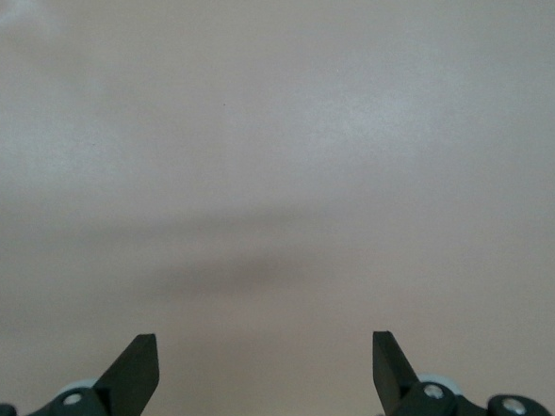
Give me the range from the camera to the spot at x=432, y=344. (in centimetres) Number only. 62.2
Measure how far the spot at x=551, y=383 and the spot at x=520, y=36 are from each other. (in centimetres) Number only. 58.1
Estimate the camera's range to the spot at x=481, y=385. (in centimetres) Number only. 62.3
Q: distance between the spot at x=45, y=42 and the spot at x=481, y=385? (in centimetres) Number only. 94.9
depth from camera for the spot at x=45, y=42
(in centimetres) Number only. 61.6
